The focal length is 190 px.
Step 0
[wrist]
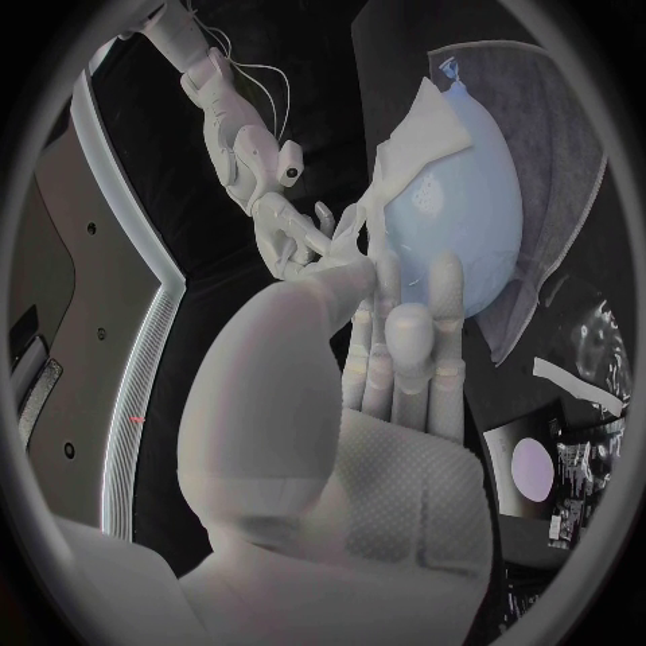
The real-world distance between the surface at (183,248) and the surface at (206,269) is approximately 0.8 feet.
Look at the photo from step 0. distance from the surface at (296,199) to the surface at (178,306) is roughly 4.1 feet
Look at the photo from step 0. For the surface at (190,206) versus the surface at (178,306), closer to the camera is the surface at (190,206).
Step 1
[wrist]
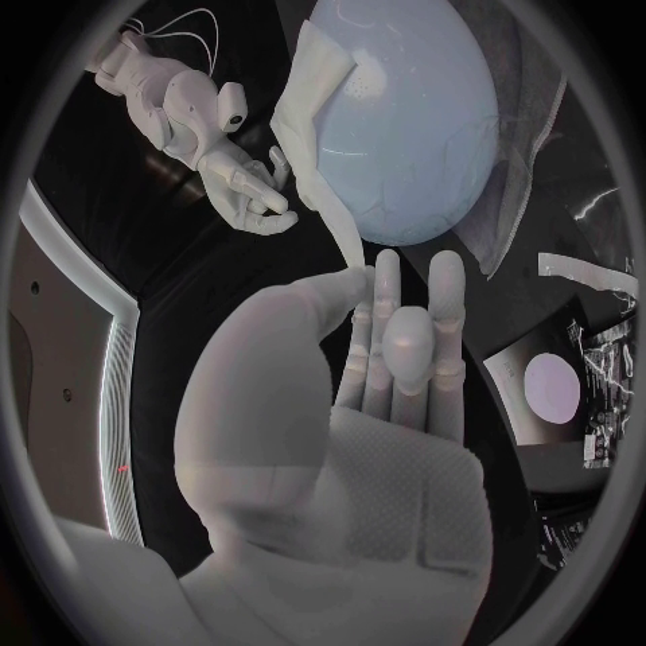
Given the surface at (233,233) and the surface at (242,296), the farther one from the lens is the surface at (233,233).
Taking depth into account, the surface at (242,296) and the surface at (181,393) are 1.7 feet apart.
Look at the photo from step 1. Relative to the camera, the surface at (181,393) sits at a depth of 2.4 feet.
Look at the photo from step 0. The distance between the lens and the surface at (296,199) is 3.5 feet.
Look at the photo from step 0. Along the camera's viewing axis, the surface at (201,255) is 4.1 feet out.
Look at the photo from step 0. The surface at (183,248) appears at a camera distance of 3.9 feet.
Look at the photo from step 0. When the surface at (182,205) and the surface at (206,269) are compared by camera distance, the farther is the surface at (206,269).
